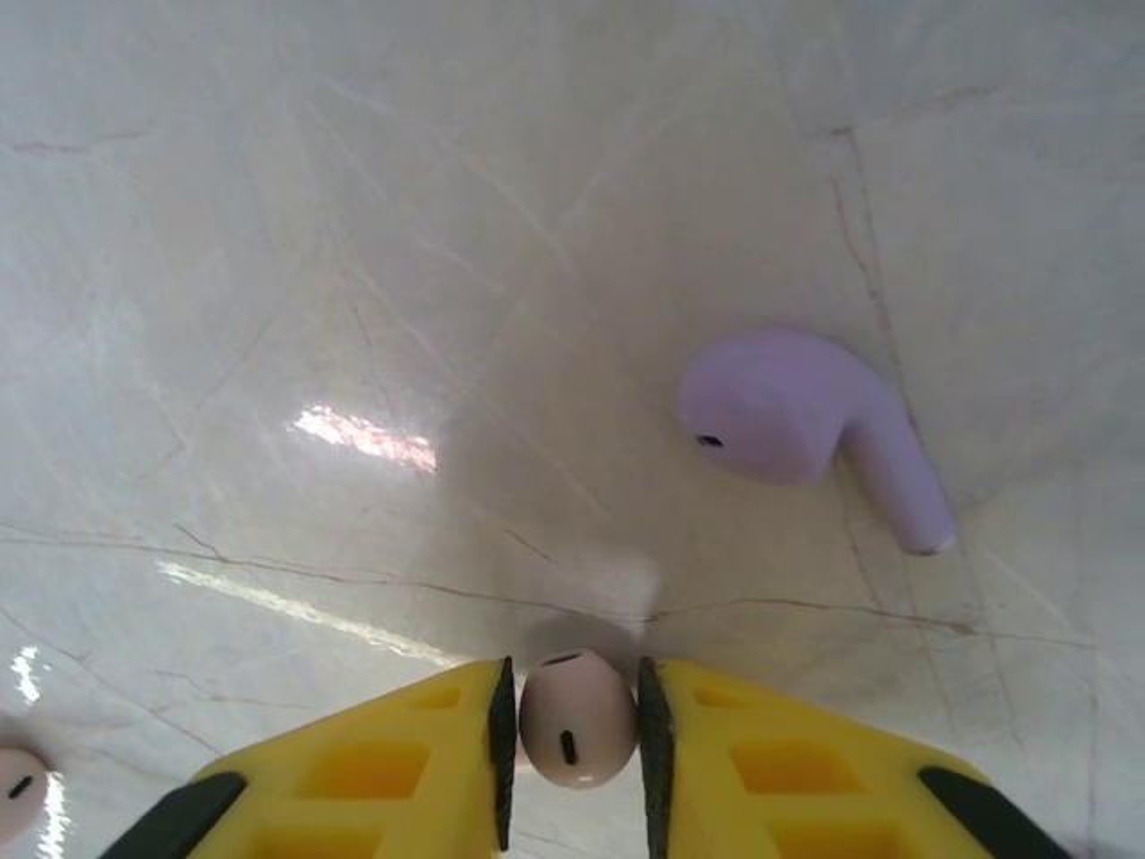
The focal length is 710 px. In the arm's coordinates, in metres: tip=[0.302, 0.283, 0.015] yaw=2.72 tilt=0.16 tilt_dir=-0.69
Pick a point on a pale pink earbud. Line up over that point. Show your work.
Pale pink earbud: pixel (575, 702)
Going straight down, the gripper lands at: (575, 697)
Gap right in the picture ≈ 0.001 m
Gap up in the picture ≈ 0.004 m
Picture right, in the arm's axes = (cos(yaw), sin(yaw)) = (cos(2.72), sin(2.72)) = (-0.912, 0.409)
Picture up, in the arm's axes = (-sin(yaw), cos(yaw)) = (-0.409, -0.912)
Move = gap right * picture right + gap up * picture up = 0.001 * (-0.912, 0.409) + 0.004 * (-0.409, -0.912) = (-0.003, -0.003) m
Goal = tip + move = (0.302, 0.283) + (-0.003, -0.003) = (0.299, 0.280) m
Distance to move = sqrt((-0.003)^2 + (-0.003)^2) = 0.004 m
Already lined up (within 0.02 m)? 0.004 < 0.02, so yes
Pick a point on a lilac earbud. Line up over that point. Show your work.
Lilac earbud: pixel (805, 421)
Going straight down, the gripper lands at: (575, 697)
Gap right in the picture ≈ 0.023 m
Gap up in the picture ≈ 0.044 m
Picture right, in the arm's axes = (cos(yaw), sin(yaw)) = (cos(2.72), sin(2.72)) = (-0.912, 0.409)
Picture up, in the arm's axes = (-sin(yaw), cos(yaw)) = (-0.409, -0.912)
Move = gap right * picture right + gap up * picture up = 0.023 * (-0.912, 0.409) + 0.044 * (-0.409, -0.912) = (-0.039, -0.031) m
Goal = tip + move = (0.302, 0.283) + (-0.039, -0.031) = (0.263, 0.252) m
Distance to move = sqrt((-0.039)^2 + (-0.031)^2) = 0.050 m
Already lined up (within 0.02 m)? 0.050 >= 0.02, so no
